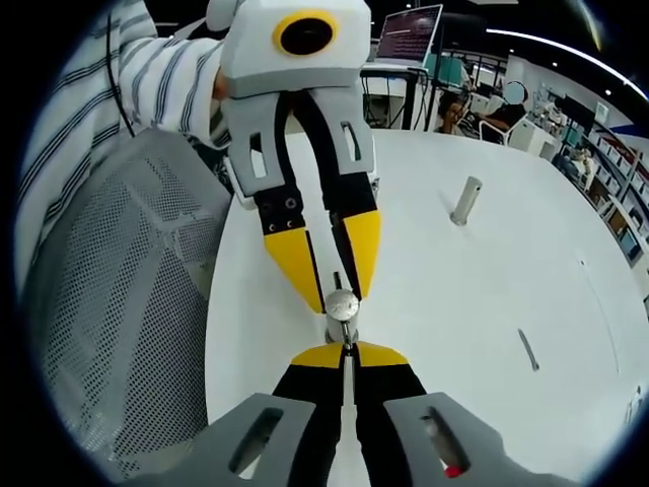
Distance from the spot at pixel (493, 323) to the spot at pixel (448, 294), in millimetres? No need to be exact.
about 59 millimeters
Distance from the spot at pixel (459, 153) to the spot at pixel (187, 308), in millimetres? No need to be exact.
about 574 millimeters
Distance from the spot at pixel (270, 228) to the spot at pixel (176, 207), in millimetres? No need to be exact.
about 193 millimeters
